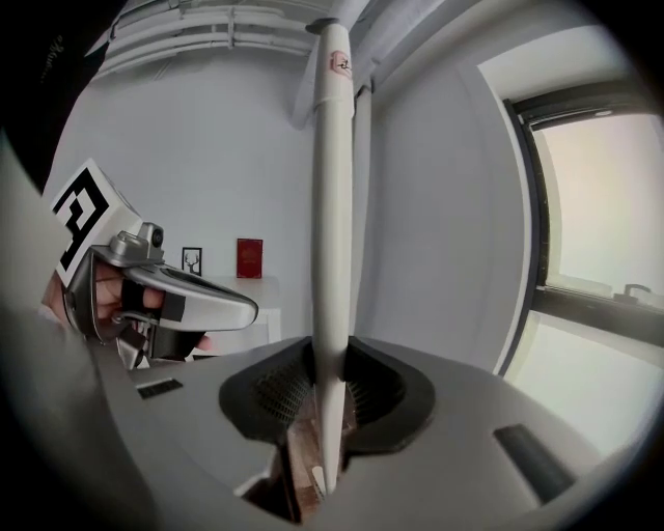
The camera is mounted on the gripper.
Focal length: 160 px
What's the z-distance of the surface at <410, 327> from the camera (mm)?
666 mm.
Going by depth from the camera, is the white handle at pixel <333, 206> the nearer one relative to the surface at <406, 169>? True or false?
True.
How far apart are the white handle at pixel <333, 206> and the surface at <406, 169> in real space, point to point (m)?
0.839 m.
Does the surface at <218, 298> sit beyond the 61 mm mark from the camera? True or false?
True.
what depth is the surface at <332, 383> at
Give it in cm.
9.2 cm.
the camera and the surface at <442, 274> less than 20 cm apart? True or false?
False.
